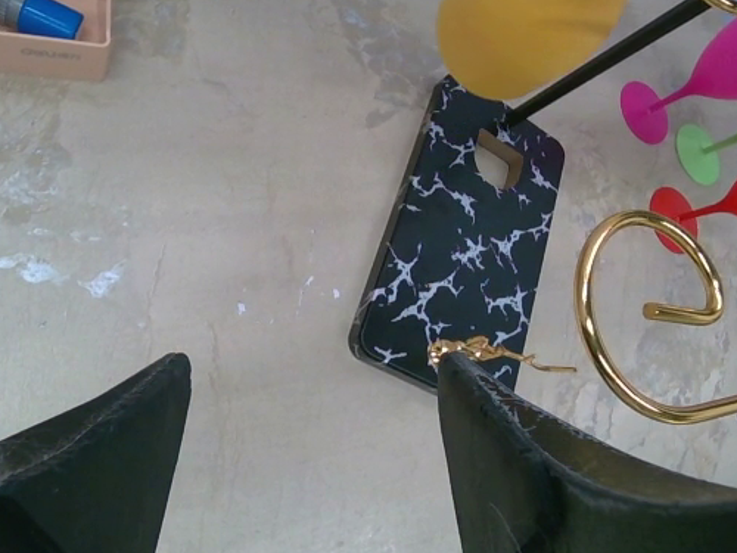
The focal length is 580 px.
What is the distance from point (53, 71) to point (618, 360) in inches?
20.20

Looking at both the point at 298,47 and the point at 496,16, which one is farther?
the point at 298,47

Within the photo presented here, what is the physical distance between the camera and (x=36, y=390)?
0.31 m

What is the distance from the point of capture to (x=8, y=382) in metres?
0.31

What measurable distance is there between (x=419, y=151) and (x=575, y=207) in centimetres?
18.7

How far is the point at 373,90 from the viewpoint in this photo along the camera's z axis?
18.49 inches

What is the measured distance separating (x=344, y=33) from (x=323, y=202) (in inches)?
5.97

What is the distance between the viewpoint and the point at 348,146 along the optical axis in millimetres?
447

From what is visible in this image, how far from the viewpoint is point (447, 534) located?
420mm

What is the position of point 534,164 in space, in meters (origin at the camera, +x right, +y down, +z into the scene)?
(0.147, -0.099, 0.512)

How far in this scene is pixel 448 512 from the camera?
1.391 ft

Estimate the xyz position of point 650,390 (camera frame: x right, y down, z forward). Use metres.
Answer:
(0.267, 0.108, 0.552)

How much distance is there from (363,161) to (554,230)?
0.20m

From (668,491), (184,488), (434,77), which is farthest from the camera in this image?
(434,77)

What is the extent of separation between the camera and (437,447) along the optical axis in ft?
1.41

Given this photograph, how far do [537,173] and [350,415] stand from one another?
27.1 centimetres

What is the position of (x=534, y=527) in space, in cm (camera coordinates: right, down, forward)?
(2.3, 3.5, 8.0)

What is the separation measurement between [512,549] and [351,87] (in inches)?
16.50

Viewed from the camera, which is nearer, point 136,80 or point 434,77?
point 136,80

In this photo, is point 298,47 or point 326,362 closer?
point 326,362

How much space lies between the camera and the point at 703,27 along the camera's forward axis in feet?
2.43

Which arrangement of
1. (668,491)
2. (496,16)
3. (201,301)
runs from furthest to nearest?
(201,301) > (496,16) > (668,491)

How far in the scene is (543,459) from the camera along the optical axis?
82 millimetres
